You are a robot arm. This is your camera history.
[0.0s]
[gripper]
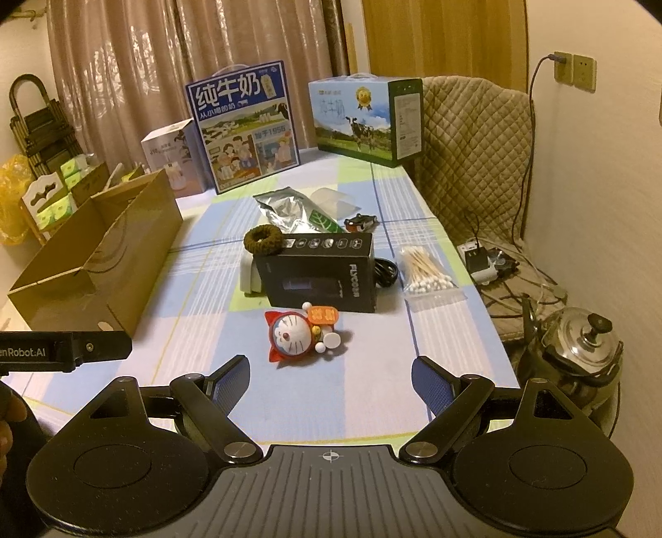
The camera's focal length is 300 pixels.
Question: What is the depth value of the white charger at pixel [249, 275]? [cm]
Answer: About 37.4 cm.

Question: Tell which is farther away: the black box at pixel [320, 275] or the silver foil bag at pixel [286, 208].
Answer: The silver foil bag.

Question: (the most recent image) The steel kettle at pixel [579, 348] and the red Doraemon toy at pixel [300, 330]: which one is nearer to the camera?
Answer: The red Doraemon toy.

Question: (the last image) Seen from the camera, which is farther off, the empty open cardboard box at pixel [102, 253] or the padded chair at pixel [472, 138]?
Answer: The padded chair.

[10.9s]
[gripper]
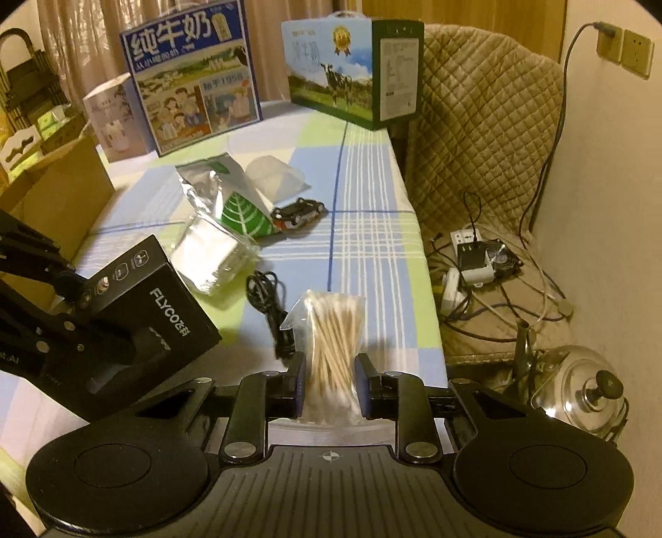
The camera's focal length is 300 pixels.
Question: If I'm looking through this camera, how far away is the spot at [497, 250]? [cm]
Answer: About 65.9 cm.

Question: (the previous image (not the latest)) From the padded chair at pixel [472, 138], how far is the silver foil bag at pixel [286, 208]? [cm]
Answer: About 61.9 cm.

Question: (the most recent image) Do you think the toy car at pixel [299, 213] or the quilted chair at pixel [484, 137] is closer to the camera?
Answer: The toy car.

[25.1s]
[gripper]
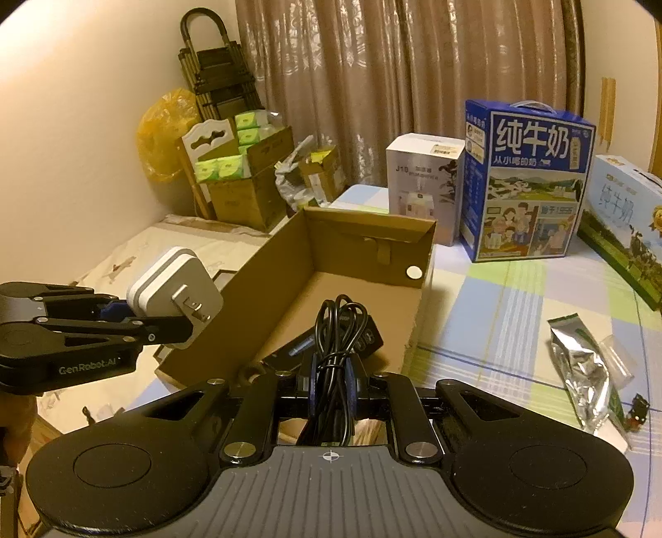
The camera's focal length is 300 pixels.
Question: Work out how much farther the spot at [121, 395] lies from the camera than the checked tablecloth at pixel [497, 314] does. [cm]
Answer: About 28.0 cm.

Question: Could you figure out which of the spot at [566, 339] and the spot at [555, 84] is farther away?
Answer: The spot at [555, 84].

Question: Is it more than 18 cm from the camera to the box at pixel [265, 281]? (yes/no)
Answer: Yes.

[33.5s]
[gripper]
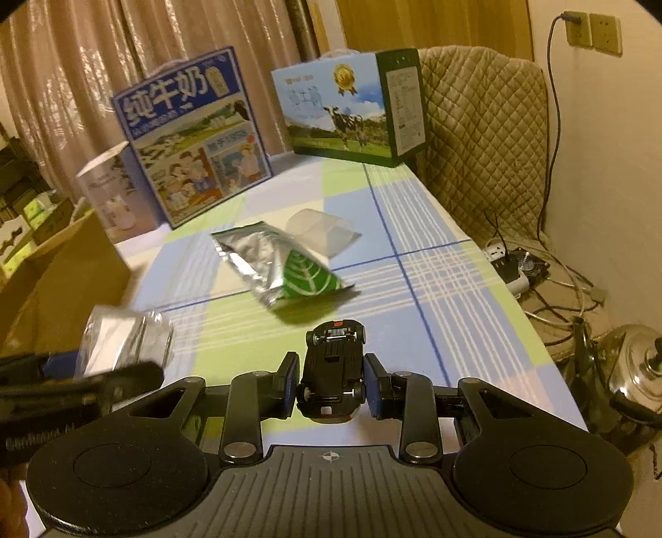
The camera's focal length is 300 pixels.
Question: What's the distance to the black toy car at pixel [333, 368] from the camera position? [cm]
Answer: About 13.4 cm.

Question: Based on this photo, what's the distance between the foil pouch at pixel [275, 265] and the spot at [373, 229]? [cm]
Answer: About 14.0 cm.

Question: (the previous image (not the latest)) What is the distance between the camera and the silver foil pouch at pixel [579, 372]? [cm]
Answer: About 29.2 cm.

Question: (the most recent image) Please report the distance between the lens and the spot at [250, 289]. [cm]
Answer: About 34.5 cm.

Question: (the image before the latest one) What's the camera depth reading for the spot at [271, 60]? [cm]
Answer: About 151.0 cm.

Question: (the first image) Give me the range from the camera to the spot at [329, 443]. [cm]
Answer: About 24.4 cm.

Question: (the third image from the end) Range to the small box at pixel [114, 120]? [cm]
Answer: About 46.1 cm.

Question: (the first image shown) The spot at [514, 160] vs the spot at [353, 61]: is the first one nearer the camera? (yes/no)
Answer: Yes.

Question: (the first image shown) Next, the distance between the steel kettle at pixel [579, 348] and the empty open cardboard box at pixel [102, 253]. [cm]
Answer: About 76.9 cm.

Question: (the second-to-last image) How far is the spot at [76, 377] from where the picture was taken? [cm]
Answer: About 10.6 cm.

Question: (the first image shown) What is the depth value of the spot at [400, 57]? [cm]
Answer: About 66.2 cm.

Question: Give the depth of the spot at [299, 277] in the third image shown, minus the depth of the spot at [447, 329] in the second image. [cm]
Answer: -8.1 cm.

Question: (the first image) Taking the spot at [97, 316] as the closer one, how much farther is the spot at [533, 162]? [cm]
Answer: About 43.9 cm.

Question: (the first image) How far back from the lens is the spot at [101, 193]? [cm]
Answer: About 52.7 cm.

